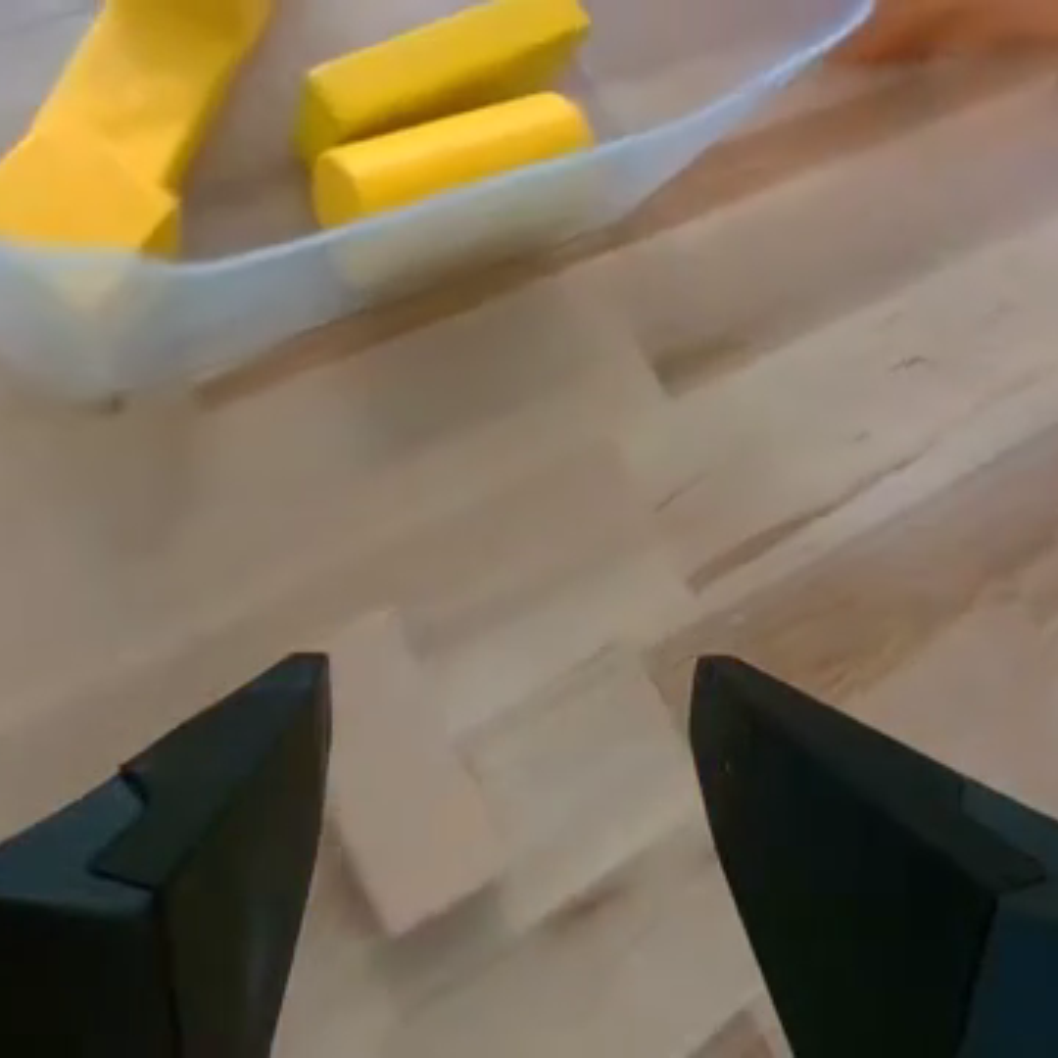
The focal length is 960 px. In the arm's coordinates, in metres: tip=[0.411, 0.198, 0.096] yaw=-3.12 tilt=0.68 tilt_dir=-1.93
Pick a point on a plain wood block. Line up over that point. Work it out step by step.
Plain wood block: pixel (412, 818)
Spot straight below the gripper: (349, 752)
Offset right in the image ≈ 0.015 m
Offset up in the image ≈ -0.013 m
Image right, in the arm's axes = (cos(yaw), sin(yaw)) = (cos(-3.12), sin(-3.12)) = (-1.000, -0.022)
Image up, in the arm's axes = (-sin(yaw), cos(yaw)) = (0.022, -1.000)
Move = offset right · image right + offset up · image up = 0.015 · (-1.000, -0.022) + (-0.013) · (0.022, -1.000) = (-0.015, 0.013) m
New position = tip + move = (0.411, 0.198) + (-0.015, 0.013) = (0.396, 0.211) m
Distance to move = √((-0.015)² + 0.013²) = 0.01985 m
Lined up already (within 0.02 m)? 0.01985 < 0.02, so yes
